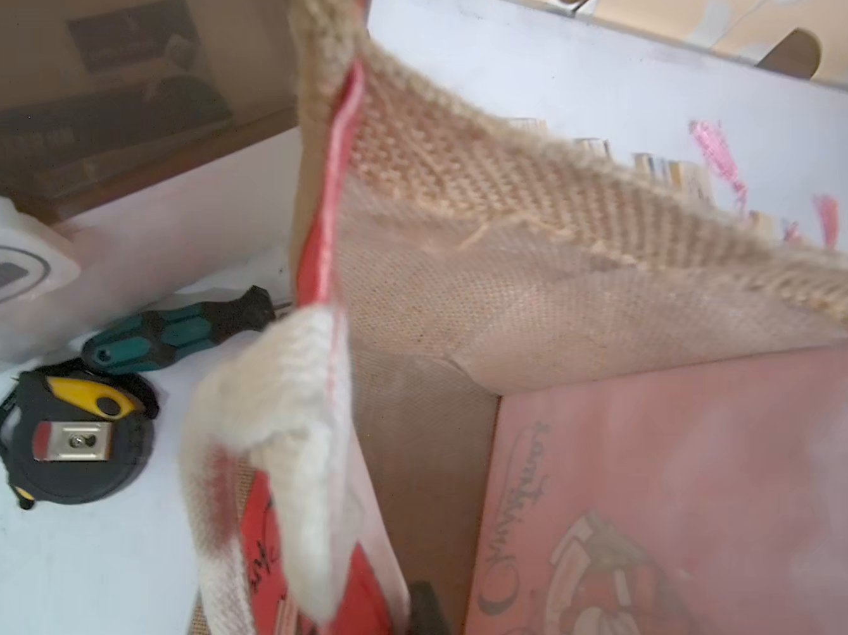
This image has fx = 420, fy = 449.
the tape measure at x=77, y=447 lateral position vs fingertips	Left: 15.6 cm.
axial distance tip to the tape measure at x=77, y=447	11.3 cm.
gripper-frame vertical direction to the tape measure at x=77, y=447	Down.
